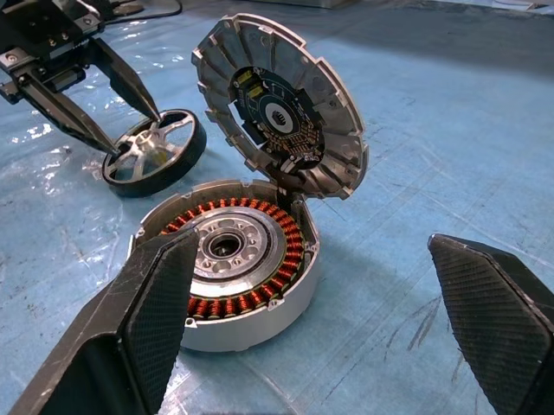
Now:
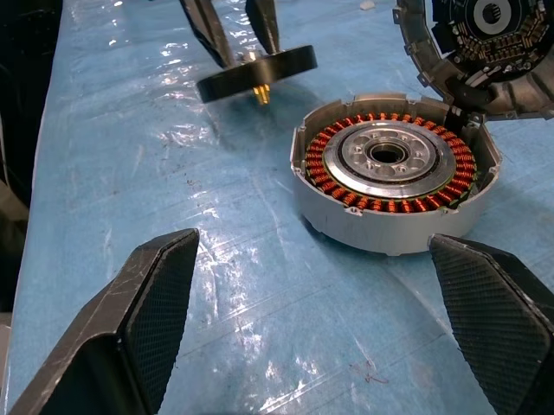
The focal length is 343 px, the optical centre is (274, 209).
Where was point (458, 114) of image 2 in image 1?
[284, 194]
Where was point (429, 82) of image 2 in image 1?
[255, 167]
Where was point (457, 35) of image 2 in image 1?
[262, 131]
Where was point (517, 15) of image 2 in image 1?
[296, 121]
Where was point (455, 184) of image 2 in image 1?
[286, 267]
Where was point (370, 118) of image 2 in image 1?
[210, 207]
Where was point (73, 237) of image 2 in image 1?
out of view
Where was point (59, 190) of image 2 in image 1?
out of view
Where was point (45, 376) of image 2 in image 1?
on the gripper
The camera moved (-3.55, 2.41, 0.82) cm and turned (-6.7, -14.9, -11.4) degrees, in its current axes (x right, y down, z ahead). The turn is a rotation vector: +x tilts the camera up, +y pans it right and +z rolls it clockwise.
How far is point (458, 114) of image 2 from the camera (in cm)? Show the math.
In image 1: (284, 194)
Lens distortion: small
With the camera's turn undone = (284, 194) rotated by (6.7, 14.9, 11.4) degrees = (383, 164)
Parallax in x = 383 - 458 = -75 px
Pixels from centre = 383 - 274 = 109 px
Depth = (focal length * move right - pixels from centre * move ahead) / parallax = (343 * (-3.55) - 109 * 0.82) / (-75) = (-1217.65 - 89.38) / (-75) = -1307.03 / (-75) = 17.4 cm
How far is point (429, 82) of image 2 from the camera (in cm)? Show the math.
In image 1: (255, 167)
Lens distortion: small
With the camera's turn undone = (255, 167) rotated by (6.7, 14.9, 11.4) degrees = (359, 130)
Parallax in x = 359 - 429 = -70 px
Pixels from centre = 359 - 274 = 85 px
Depth = (focal length * move right - pixels from centre * move ahead) / parallax = (343 * (-3.55) - 85 * 0.82) / (-70) = (-1217.65 - 69.7) / (-70) = -1287.35 / (-70) = 18.4 cm
